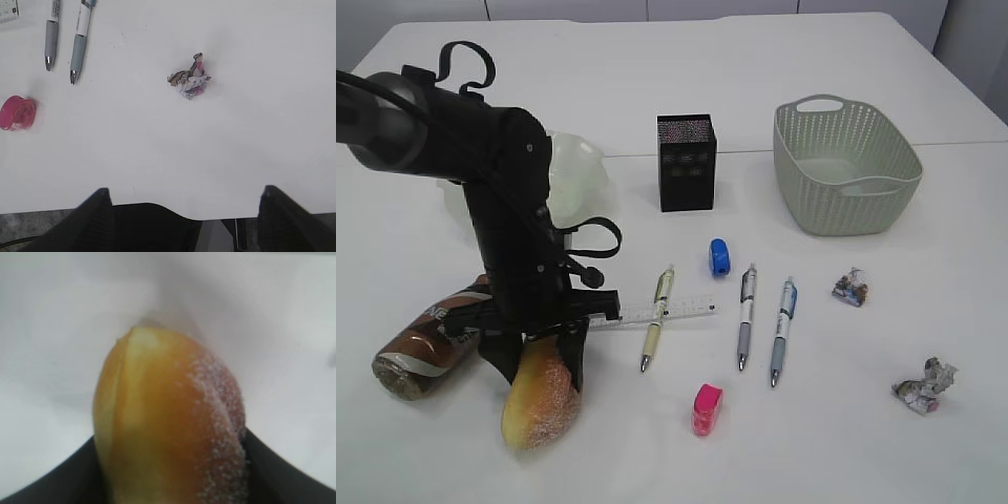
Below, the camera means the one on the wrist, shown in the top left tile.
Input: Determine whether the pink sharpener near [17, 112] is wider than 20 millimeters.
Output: Yes
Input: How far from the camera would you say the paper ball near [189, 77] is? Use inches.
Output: The paper ball near [189, 77] sits about 10.7 inches away.
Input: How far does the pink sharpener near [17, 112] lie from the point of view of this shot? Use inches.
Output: Roughly 13.1 inches from the viewpoint.
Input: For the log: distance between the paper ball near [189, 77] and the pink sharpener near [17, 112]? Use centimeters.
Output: About 20.3 centimeters, straight-line.
